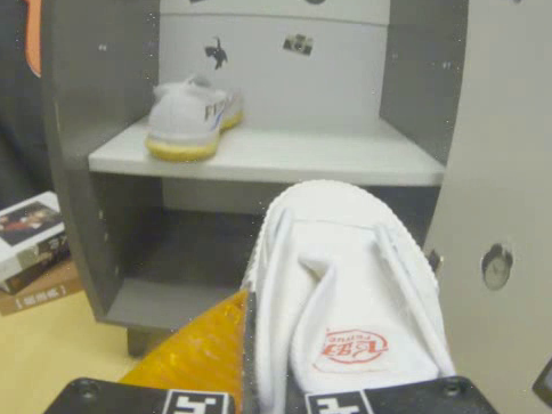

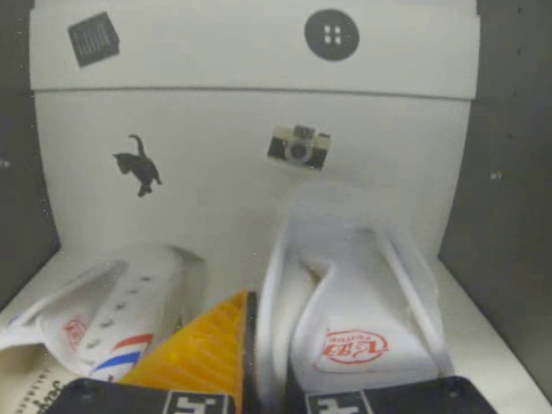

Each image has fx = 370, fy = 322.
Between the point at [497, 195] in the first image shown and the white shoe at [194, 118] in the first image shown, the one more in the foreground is the point at [497, 195] in the first image shown.
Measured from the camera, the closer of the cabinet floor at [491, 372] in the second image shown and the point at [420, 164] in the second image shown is the cabinet floor at [491, 372] in the second image shown.
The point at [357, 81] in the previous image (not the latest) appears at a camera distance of five hundred thirteen millimetres.
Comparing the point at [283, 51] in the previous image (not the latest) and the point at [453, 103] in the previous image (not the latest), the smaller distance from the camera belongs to the point at [453, 103] in the previous image (not the latest).
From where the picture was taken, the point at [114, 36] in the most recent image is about two hundred eleven millimetres away.
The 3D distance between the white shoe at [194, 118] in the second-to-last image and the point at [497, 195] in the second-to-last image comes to two hundred forty-nine millimetres.
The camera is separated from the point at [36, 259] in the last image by two hundred fifty-three millimetres.
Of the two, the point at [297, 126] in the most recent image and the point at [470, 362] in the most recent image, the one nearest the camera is the point at [470, 362] in the most recent image.
